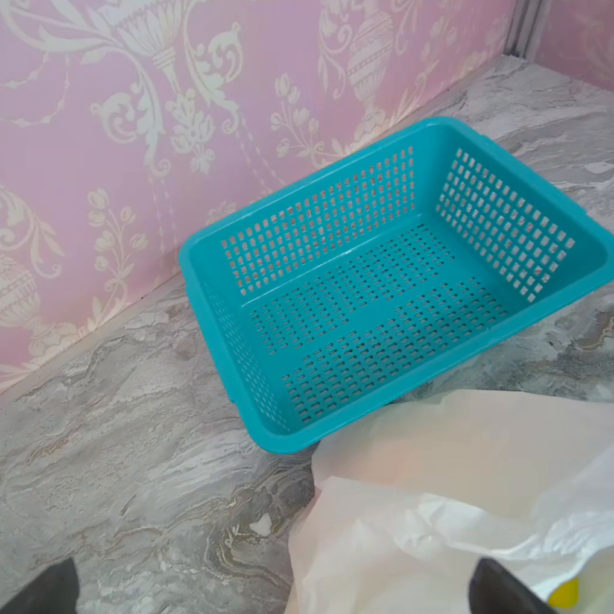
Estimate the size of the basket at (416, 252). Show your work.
True span ~ 37.2 cm
Opposite edges: (213, 360), (546, 182)
Span in pixels = sqrt((546 - 213)**2 + (360 - 182)**2) = 378 px
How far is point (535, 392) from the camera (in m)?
0.41
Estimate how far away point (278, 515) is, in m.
0.40
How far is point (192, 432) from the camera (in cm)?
46.1
